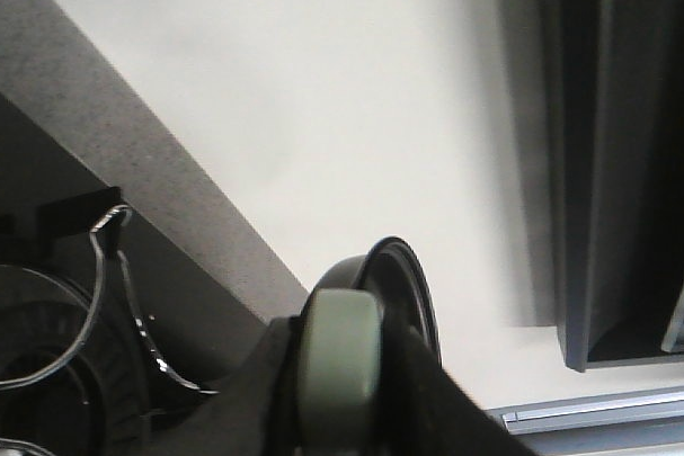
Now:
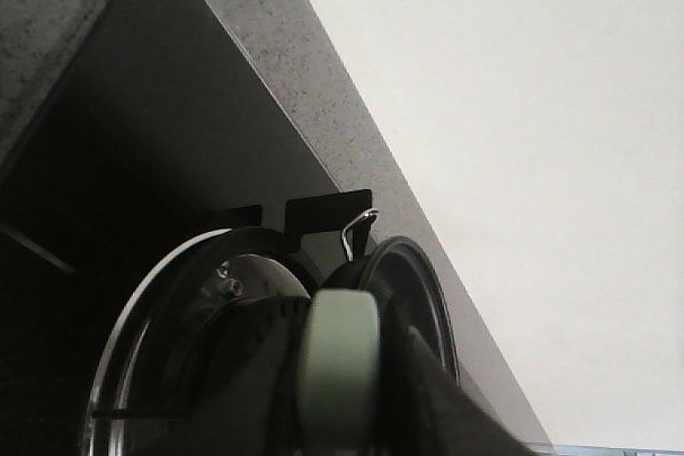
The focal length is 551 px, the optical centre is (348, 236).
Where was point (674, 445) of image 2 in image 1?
[514, 399]
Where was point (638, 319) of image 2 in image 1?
[453, 288]
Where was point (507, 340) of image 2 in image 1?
hidden
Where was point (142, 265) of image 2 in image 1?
out of view
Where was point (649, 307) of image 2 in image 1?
[459, 276]
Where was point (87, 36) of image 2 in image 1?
out of view
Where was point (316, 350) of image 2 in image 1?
moved
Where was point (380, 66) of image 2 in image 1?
[153, 69]
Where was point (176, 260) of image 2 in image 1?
out of view
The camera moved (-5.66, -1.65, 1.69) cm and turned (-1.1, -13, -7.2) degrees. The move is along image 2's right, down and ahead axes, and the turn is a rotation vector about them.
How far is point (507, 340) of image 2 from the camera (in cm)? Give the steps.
In image 1: hidden, so can't triangulate
Estimated depth ≈ 80.2 cm
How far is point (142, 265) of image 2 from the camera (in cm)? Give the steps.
In image 1: out of view, so can't triangulate
Estimated depth ≈ 22.6 cm
